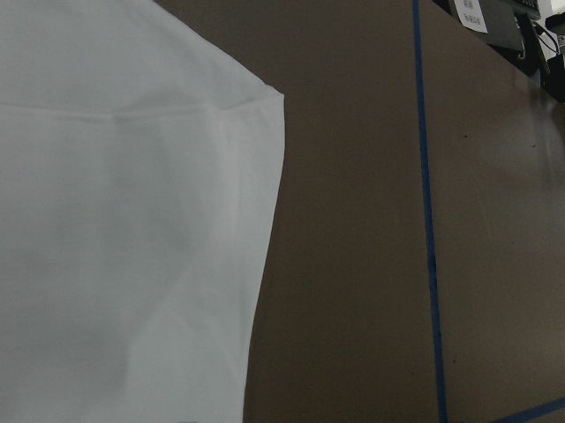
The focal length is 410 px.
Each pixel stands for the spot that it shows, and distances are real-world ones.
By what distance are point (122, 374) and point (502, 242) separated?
0.38 m

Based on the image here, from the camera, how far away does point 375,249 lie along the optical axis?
11.44 inches

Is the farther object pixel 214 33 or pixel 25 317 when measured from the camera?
pixel 214 33

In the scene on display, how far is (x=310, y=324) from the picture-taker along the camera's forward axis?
242 mm

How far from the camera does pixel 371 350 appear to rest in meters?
0.27

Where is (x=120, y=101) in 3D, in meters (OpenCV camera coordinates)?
(-0.078, -0.052, 0.194)

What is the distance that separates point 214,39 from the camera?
236mm

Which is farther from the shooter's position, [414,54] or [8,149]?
[414,54]

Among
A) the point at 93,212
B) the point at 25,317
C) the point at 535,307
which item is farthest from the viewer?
the point at 535,307

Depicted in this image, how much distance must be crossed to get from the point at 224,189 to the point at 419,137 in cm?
20.8

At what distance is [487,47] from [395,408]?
0.42 m

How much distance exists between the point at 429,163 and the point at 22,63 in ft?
0.99

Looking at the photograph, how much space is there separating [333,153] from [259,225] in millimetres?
84

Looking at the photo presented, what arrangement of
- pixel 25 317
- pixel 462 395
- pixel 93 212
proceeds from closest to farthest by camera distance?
pixel 25 317 → pixel 93 212 → pixel 462 395

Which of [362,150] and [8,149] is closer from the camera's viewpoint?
[8,149]

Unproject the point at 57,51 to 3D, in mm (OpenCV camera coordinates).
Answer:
(-100, -71, 181)

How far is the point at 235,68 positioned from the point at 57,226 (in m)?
0.13

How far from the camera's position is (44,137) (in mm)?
171

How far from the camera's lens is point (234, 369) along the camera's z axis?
0.20 m

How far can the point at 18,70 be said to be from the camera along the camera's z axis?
0.17 m

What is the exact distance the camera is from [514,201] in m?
0.45

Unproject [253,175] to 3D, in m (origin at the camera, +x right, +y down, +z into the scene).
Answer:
(-0.017, -0.020, 0.234)

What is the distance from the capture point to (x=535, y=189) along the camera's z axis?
1.615 ft
